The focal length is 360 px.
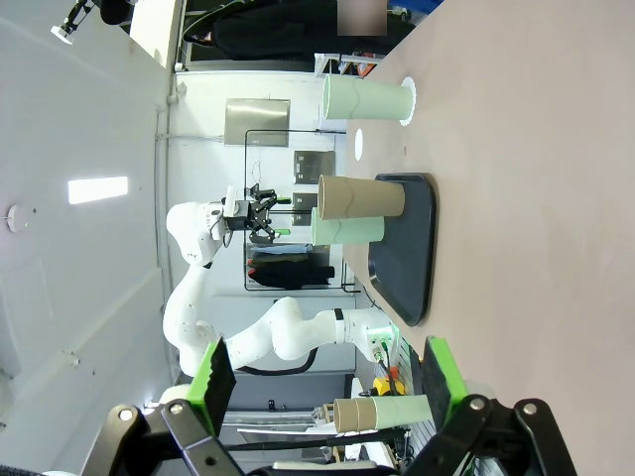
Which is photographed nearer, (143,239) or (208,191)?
(143,239)

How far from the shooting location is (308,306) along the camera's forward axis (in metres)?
4.526

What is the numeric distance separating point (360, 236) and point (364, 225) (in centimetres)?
2.6

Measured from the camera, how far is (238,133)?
4188 mm

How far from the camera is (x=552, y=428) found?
3.01 inches

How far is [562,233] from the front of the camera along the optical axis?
27.2 cm

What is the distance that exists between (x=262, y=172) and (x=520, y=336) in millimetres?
4180

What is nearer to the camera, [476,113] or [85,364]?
[476,113]

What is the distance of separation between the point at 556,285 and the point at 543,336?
0.172ft

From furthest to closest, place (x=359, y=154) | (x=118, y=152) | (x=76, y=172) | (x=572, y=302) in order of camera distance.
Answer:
(x=118, y=152) > (x=76, y=172) > (x=359, y=154) > (x=572, y=302)

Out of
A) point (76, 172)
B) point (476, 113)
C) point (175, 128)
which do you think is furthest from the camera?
point (175, 128)

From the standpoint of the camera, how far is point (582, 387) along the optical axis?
0.230 metres

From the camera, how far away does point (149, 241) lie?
3795 mm

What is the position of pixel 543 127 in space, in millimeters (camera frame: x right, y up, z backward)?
(211, 115, -287)

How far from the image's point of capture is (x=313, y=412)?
5.084 m

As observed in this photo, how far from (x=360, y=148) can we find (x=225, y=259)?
364.5 cm

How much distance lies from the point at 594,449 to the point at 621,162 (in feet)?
0.754

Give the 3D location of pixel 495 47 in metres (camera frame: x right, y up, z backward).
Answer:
(0.204, 0.237, -0.344)

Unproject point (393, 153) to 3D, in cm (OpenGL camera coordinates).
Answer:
(15.1, 20.2, -74.0)

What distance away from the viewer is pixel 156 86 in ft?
11.769

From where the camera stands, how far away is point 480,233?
41.4cm

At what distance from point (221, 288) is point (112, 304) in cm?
171.6

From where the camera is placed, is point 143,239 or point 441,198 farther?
point 143,239
